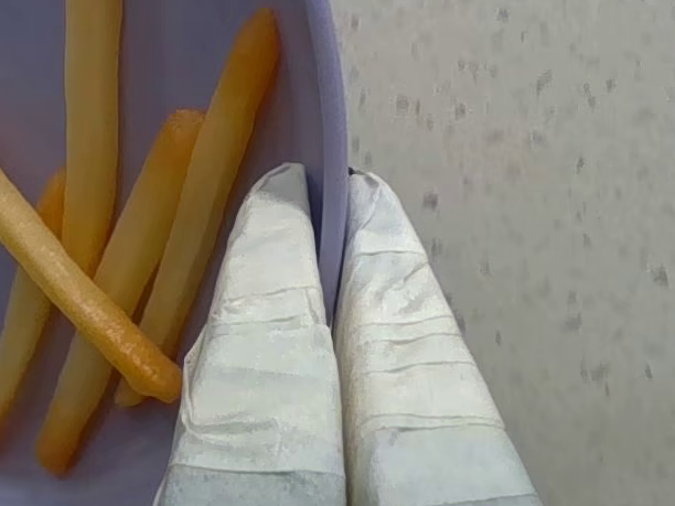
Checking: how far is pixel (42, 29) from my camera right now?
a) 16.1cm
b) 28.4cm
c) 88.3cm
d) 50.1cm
a

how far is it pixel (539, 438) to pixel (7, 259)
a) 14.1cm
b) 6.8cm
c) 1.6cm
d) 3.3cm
a

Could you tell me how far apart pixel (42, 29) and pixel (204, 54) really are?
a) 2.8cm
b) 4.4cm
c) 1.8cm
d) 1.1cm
b

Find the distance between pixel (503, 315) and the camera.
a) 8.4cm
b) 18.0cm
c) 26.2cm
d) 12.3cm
b

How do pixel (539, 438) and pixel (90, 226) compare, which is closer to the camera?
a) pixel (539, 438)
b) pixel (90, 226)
b

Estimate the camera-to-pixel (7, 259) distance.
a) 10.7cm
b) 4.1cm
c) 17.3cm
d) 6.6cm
c

